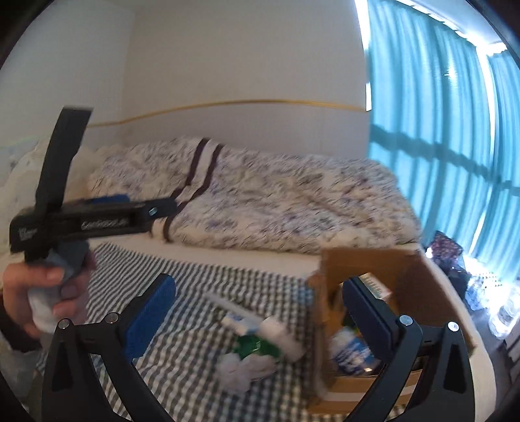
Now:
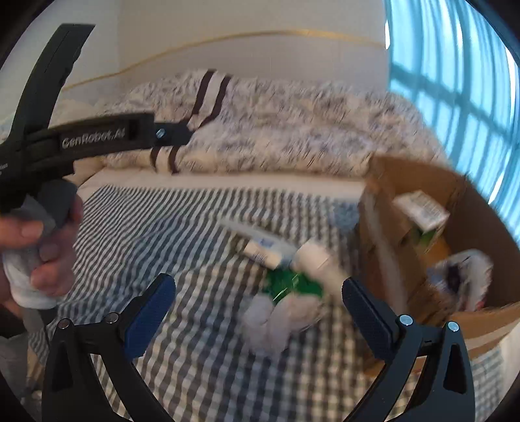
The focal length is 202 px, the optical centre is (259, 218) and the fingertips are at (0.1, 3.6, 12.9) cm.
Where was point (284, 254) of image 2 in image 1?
[250, 326]
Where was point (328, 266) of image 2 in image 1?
[282, 335]
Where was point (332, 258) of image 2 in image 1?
[286, 330]
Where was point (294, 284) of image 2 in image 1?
[257, 347]
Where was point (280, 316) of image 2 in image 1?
[245, 368]
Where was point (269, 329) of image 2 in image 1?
[236, 376]
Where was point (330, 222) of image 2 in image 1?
[292, 299]
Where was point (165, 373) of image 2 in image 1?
[162, 400]
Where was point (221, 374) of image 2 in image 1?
[202, 403]
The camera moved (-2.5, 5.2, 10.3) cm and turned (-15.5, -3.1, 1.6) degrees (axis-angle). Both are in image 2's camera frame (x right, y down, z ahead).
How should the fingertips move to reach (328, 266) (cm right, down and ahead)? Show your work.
Same point in image 1: (282, 335)
Lens distortion: noticeable, but triangulation still works here
With the camera's turn undone = (282, 335) rotated by (15.5, 3.1, -1.6) degrees = (292, 270)
Parallax in x = 292 − 328 = -36 px
Pixels from centre = 292 − 259 = 33 px
Depth = (focal length × move right − pixels from centre × move ahead) ÷ parallax = (202 × (-2.5) − 33 × 10.3) ÷ (-36) = (-505 − 339.9) ÷ (-36) = -844.9 ÷ (-36) = 23.5 cm
Right of the camera ≈ 8.5 cm
Down from the camera ≈ 6.0 cm
From the fingertips = (right, down, depth) − fingertips = (8.5, 6.0, 23.5) − (0.1, 3.6, 12.9) = (8.4, 2.4, 10.6) cm
If I closed now, would that point be between the fingertips? no
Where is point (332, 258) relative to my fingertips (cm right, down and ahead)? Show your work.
Same point in image 1: (286, 330)
Lens distortion: noticeable, but triangulation still works here
With the camera's turn undone = (286, 330) rotated by (15.5, 3.1, -1.6) degrees = (296, 266)
Parallax in x = 296 − 332 = -36 px
Pixels from centre = 296 − 259 = 37 px
Depth = (focal length × move right − pixels from centre × move ahead) ÷ parallax = (202 × (-2.5) − 37 × 10.3) ÷ (-36) = (-505 − 381.1) ÷ (-36) = -886.1 ÷ (-36) = 24.6 cm
Right of the camera ≈ 9.5 cm
Down from the camera ≈ 5.3 cm
From the fingertips = (right, down, depth) − fingertips = (9.5, 5.3, 24.6) − (0.1, 3.6, 12.9) = (9.4, 1.7, 11.7) cm
If I closed now, would that point be between the fingertips? no
